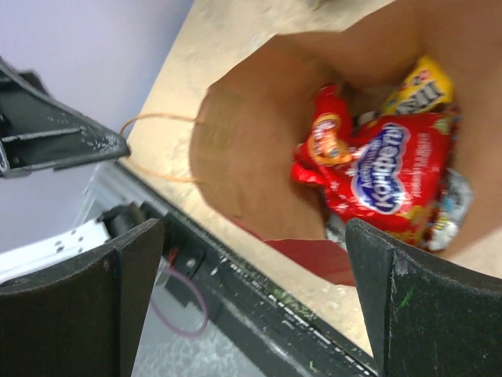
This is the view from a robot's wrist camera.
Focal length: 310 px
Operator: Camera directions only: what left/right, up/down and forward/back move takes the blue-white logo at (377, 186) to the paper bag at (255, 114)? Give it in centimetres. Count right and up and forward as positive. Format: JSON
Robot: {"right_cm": -14.0, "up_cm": 8.9, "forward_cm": 2.6}
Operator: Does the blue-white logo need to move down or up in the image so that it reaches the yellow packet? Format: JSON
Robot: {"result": "up"}
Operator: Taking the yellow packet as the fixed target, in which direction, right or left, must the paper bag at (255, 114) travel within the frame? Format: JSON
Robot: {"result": "right"}
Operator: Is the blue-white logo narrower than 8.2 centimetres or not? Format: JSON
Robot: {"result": true}
